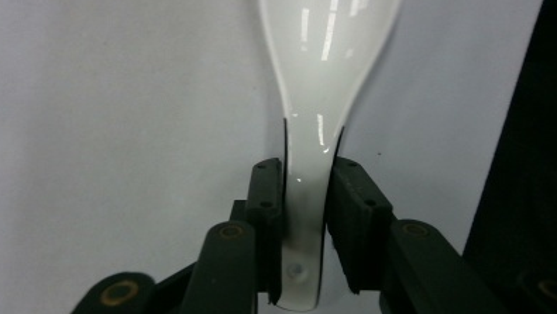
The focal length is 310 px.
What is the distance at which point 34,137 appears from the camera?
0.350ft

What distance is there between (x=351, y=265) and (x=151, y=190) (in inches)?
2.89

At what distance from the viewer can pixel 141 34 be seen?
104 mm

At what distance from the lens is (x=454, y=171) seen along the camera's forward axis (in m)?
0.11

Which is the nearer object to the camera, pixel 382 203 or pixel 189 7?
pixel 382 203

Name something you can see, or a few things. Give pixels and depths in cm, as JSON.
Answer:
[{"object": "white spoon", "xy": [312, 134], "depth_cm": 8.9}]

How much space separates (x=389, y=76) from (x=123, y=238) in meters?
0.11

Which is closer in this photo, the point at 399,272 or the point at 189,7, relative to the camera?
the point at 399,272

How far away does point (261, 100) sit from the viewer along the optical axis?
0.350 ft

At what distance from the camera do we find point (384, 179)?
110 millimetres

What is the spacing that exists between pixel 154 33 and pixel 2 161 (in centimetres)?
7.1

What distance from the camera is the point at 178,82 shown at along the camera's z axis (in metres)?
0.11

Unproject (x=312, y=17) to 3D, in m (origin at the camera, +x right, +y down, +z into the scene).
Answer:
(0.009, -0.039, 0.085)

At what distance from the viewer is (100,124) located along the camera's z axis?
0.350ft

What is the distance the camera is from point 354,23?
0.09 meters

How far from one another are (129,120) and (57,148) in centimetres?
2.8

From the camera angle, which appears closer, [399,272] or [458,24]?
[399,272]

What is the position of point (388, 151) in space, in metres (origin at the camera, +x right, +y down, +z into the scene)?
(0.039, -0.002, 0.109)
